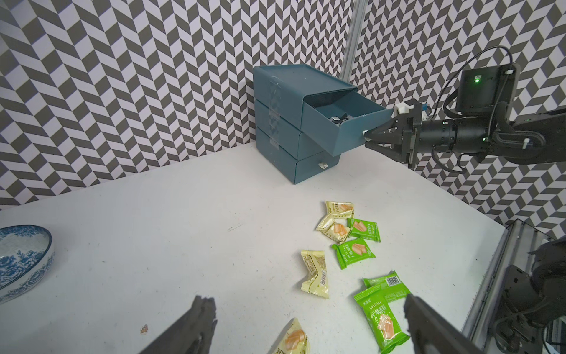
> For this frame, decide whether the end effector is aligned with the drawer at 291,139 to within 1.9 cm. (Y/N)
N
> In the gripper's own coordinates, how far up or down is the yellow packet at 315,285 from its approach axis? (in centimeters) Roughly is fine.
down by 22 cm
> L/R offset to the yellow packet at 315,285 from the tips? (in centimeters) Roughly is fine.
right by 3 cm
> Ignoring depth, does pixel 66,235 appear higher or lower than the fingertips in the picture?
higher
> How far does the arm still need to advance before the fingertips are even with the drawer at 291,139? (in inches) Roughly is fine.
roughly 17 in
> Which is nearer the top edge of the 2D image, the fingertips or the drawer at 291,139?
the drawer at 291,139
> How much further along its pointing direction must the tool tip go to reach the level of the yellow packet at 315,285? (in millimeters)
roughly 177 mm
